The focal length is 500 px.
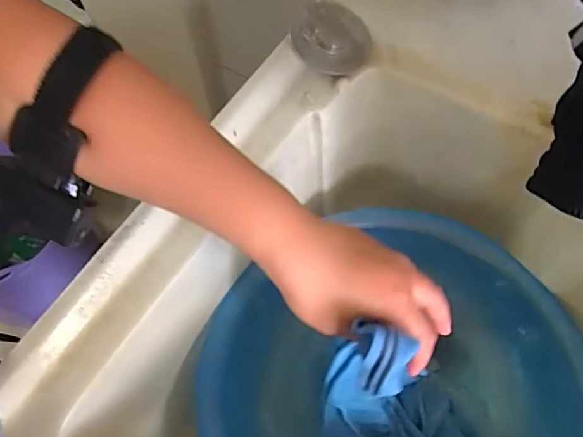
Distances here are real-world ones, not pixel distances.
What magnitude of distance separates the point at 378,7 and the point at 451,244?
26.0cm

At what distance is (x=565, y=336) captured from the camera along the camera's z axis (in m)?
0.469

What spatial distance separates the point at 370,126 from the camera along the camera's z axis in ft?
1.895

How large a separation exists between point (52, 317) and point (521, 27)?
47.4cm

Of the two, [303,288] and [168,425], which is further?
[168,425]

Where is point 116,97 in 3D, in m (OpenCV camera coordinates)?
(-0.093, -0.064, 0.266)

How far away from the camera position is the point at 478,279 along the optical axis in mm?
506

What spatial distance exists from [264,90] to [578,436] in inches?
16.68

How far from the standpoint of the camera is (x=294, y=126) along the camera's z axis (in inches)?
19.19

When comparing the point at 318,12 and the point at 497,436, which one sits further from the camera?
the point at 318,12

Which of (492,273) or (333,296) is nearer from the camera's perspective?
(333,296)

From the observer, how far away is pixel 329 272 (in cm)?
29.1

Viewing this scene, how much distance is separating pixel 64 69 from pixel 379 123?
38.0 cm

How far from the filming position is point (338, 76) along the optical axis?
1.626 feet

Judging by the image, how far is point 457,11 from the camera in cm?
47.4

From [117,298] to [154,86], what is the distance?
0.201 m

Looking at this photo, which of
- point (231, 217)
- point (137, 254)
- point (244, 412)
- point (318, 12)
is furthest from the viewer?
point (318, 12)

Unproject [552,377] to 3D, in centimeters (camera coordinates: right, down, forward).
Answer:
(24.0, 14.6, 45.8)

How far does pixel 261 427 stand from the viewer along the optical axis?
45.2cm

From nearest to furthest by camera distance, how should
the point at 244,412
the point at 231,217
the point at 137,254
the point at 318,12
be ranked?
1. the point at 231,217
2. the point at 137,254
3. the point at 244,412
4. the point at 318,12

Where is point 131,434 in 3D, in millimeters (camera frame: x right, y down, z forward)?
(-143, 194, 447)

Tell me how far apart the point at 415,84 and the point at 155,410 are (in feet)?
1.346

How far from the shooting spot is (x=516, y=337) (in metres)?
0.480
